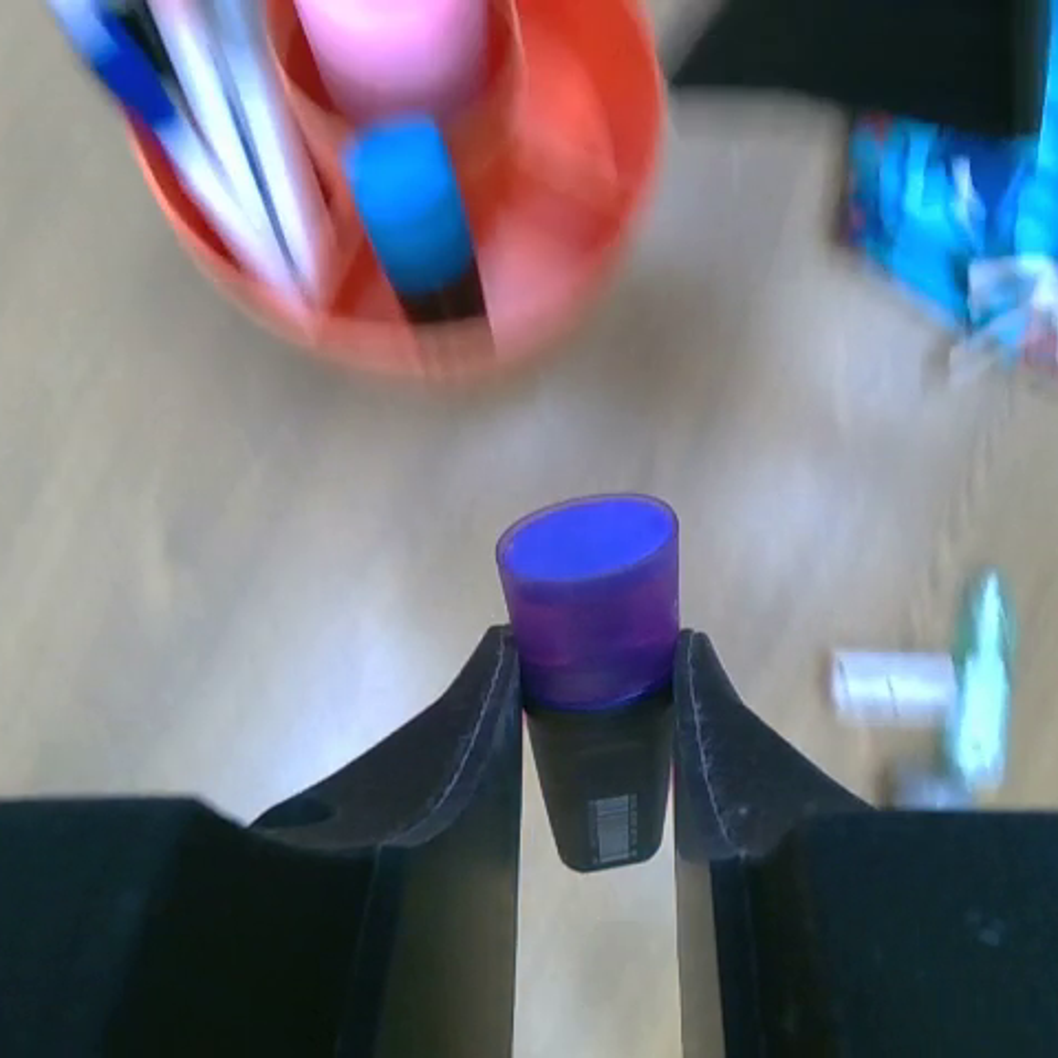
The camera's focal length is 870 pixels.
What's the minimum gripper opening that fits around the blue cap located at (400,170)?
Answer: 25 mm
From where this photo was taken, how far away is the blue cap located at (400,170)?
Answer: 202 mm
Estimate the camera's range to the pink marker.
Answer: 192 mm
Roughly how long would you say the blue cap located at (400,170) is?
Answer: 42 mm
